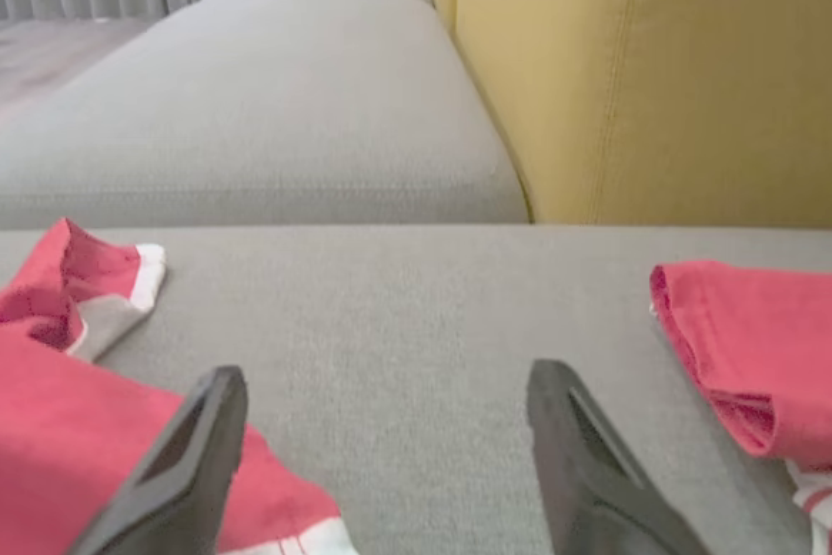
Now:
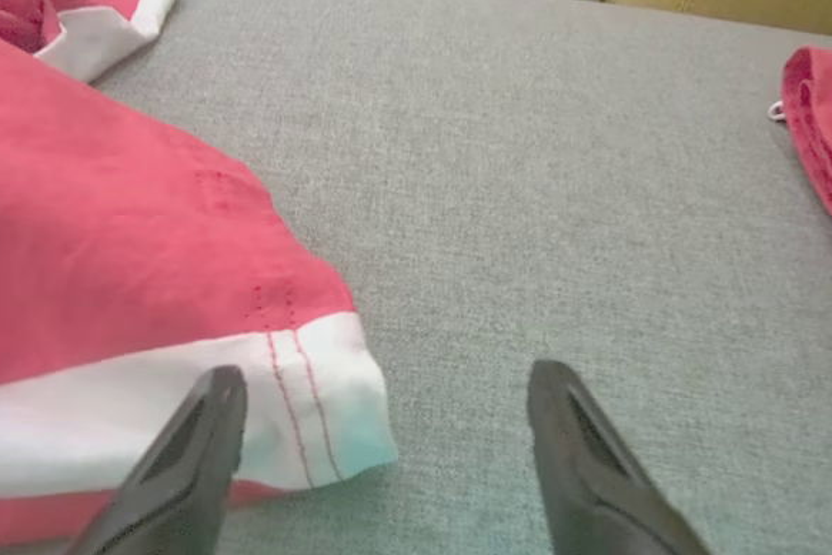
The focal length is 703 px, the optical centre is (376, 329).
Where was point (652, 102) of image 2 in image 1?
[554, 314]
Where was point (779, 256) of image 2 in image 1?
[662, 434]
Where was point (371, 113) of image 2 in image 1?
[326, 353]
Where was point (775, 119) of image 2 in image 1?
[654, 316]
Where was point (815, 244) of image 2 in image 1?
[691, 420]
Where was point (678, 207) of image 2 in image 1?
hidden
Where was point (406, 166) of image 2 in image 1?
[355, 395]
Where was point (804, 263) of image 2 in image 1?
[682, 438]
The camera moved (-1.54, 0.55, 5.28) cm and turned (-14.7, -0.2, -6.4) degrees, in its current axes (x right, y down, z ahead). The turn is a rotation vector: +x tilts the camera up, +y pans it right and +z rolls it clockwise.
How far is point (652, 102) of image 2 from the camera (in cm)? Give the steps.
In image 1: (554, 314)
Lens distortion: small
With the camera's turn undone = (554, 314) rotated by (14.7, 0.2, 6.4) degrees = (574, 150)
Disparity in x = 574 - 652 = -78 px
Pixels from centre = 574 - 376 = 198 px
Depth = (focal length * move right - pixels from centre * move ahead) / disparity = (703 * (-1.54) - 198 * 5.28) / (-78) = (-1082.62 - 1045.44) / (-78) = -2128.06 / (-78) = 27.3 cm
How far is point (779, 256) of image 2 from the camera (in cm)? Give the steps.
In image 1: (662, 434)
Lens distortion: small
With the camera's turn undone = (662, 434) rotated by (14.7, 0.2, 6.4) degrees = (658, 284)
Disparity in x = 658 - 779 = -121 px
Pixels from centre = 658 - 376 = 282 px
Depth = (focal length * move right - pixels from centre * move ahead) / disparity = (703 * (-1.54) - 282 * 5.28) / (-121) = (-1082.62 - 1488.96) / (-121) = -2571.58 / (-121) = 21.3 cm
